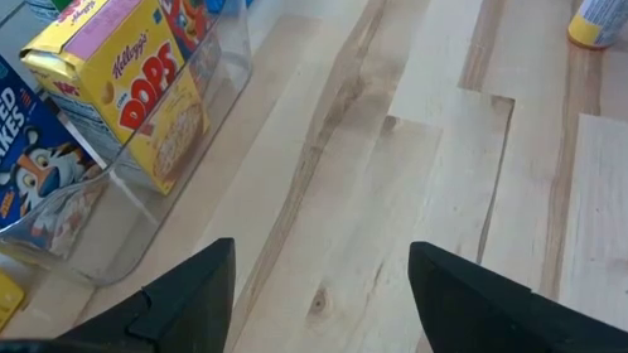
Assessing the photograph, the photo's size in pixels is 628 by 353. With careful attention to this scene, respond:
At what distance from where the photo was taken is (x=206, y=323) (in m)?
0.079

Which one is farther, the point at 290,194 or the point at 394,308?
the point at 290,194

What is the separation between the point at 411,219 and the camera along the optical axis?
0.899ft

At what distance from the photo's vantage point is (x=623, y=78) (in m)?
0.326

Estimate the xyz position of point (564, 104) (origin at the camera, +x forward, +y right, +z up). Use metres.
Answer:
(0.317, 0.186, 0.054)

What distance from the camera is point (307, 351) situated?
233 mm

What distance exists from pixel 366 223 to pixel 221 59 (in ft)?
0.595

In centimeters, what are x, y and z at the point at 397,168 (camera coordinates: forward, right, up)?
(29.6, 5.9, 0.6)

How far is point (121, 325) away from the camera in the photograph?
60mm

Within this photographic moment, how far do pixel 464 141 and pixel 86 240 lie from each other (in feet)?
0.924

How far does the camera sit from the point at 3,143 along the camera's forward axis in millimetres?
213

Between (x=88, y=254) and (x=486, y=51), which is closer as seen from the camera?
(x=88, y=254)

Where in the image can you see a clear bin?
(169, 188)

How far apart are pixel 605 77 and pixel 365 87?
7.18 inches

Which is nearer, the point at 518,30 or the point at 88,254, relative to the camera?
the point at 88,254

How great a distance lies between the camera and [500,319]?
0.070 m

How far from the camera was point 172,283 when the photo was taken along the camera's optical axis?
77 mm

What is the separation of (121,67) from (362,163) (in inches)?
6.71
